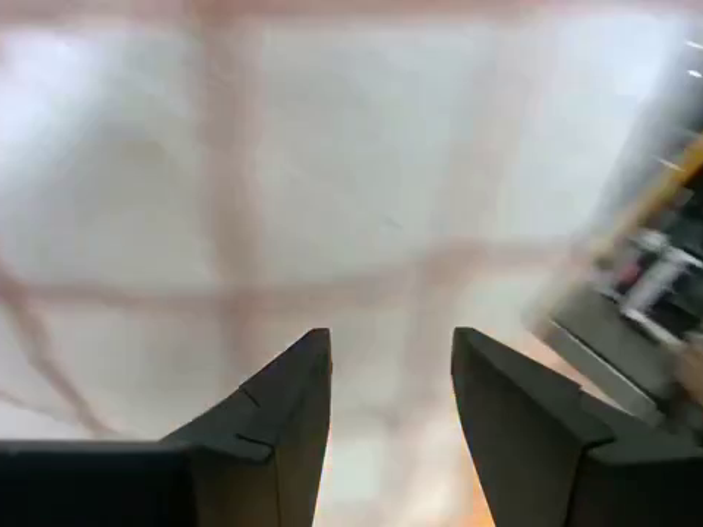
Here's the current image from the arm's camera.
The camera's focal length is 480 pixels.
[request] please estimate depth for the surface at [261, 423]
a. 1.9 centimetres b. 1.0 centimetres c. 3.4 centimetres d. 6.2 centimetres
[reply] d.
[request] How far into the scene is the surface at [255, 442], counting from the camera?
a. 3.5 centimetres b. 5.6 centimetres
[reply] b.
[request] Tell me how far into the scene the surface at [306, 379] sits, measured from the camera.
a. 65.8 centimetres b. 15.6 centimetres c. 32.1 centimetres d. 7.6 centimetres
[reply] d.
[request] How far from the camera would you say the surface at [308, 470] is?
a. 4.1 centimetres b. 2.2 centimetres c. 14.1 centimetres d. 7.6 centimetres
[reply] d.
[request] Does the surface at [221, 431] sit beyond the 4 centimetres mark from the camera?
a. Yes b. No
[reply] a.
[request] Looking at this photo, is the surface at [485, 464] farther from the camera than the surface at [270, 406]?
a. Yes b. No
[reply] a.
